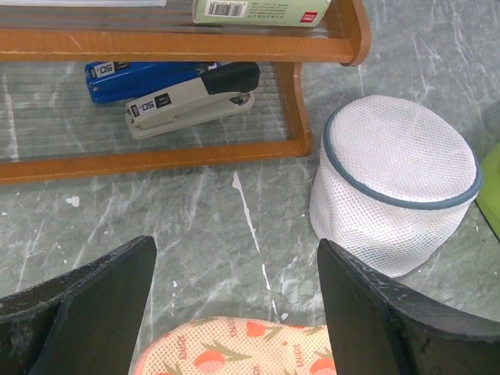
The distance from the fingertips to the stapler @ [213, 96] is 266 mm.
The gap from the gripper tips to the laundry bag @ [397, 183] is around 242 mm.
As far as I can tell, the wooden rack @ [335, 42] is 320 mm from the camera.
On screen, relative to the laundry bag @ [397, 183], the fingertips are lower.
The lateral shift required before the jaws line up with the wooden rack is 80 mm to the right.
